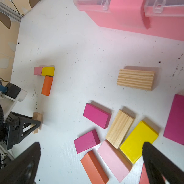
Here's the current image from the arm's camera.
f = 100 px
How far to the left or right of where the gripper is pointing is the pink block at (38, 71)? Left 19.9 centimeters.
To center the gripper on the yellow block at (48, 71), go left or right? Left.
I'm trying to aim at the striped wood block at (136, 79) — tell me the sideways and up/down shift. Right 8.0 centimeters; up 2.3 centimeters.
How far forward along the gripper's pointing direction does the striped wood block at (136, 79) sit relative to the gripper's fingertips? 10.9 centimeters.
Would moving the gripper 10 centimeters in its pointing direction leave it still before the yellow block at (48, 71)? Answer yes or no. Yes.
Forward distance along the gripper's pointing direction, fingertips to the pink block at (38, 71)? 32.0 centimeters.
